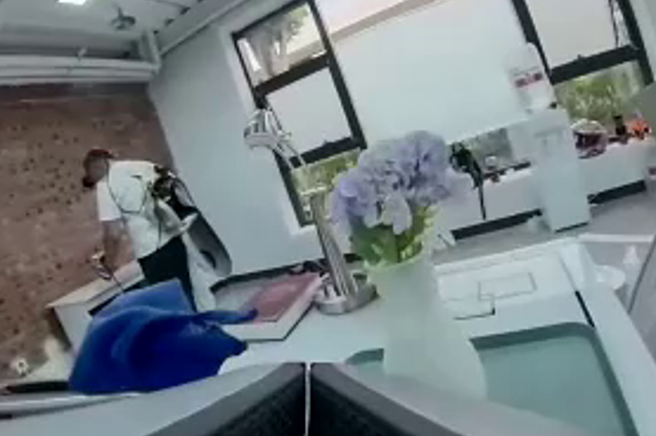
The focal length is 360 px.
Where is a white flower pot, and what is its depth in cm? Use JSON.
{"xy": [427, 347], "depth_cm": 31.8}
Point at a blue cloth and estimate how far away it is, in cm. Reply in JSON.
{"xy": [148, 342], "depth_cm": 18.3}
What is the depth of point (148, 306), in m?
0.198
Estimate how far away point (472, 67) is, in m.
2.843
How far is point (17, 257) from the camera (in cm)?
227.8
